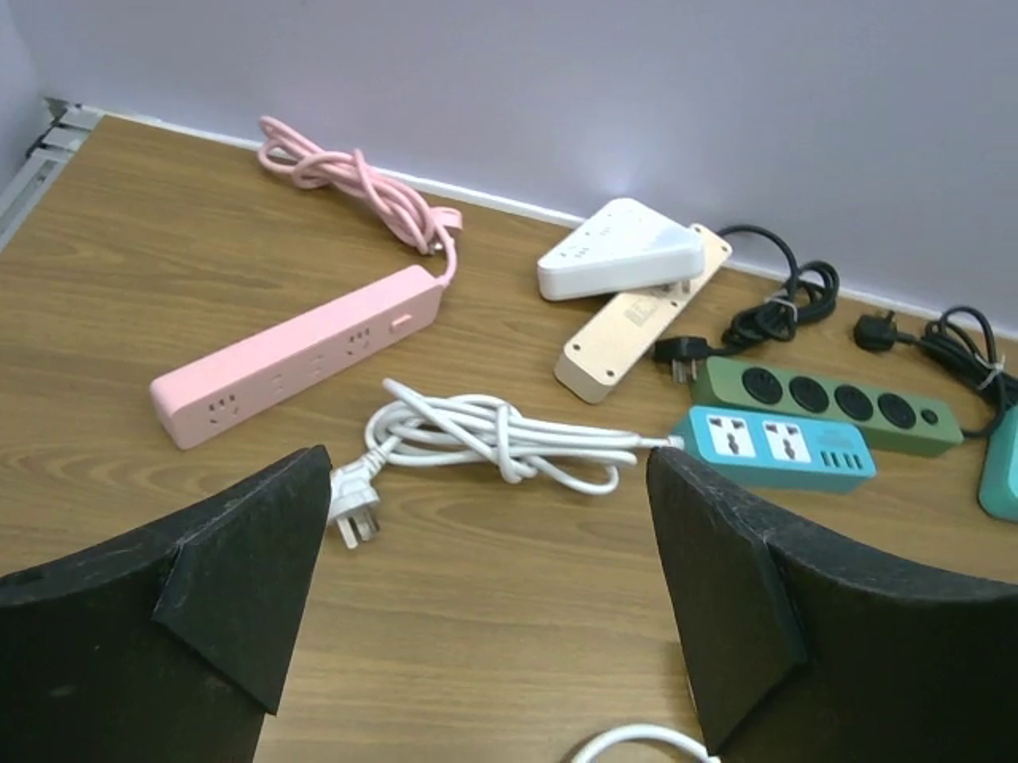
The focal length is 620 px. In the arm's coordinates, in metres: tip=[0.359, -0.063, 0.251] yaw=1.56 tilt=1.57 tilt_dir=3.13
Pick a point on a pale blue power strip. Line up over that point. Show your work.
Pale blue power strip: pixel (757, 449)
Spot straight below the gripper: (380, 693)
Gap right in the picture ~ 0.254 m
Gap up in the picture ~ 0.176 m
Picture right, in the arm's axes = (cos(yaw), sin(yaw)) = (cos(1.56), sin(1.56)) = (0.011, 1.000)
Picture up, in the arm's axes = (-sin(yaw), cos(yaw)) = (-1.000, 0.011)
Move = gap right * picture right + gap up * picture up = 0.254 * (0.011, 1.000) + 0.176 * (-1.000, 0.011) = (-0.173, 0.256) m
New position = tip + move = (0.359, -0.063) + (-0.173, 0.256) = (0.186, 0.193) m
Length of the move = sqrt((-0.173)**2 + 0.256**2) = 0.309 m
Lined up to begin with (within 0.02 m)? 0.309 >= 0.02, so no
